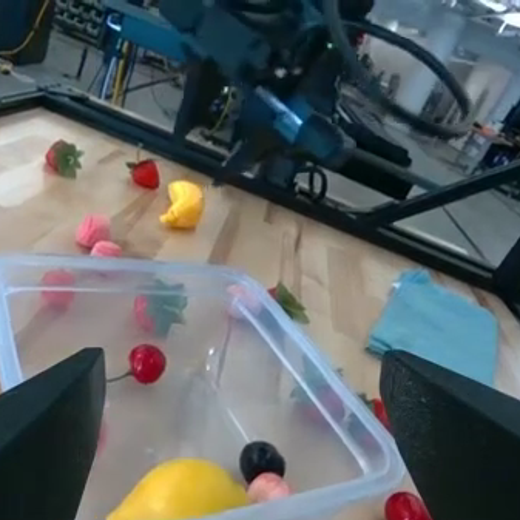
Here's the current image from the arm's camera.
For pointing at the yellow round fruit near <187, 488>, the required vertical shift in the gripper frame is down.
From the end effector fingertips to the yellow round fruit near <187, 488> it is 0.119 meters.
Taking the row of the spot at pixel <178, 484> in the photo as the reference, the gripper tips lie above it.
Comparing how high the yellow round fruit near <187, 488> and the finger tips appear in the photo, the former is lower.
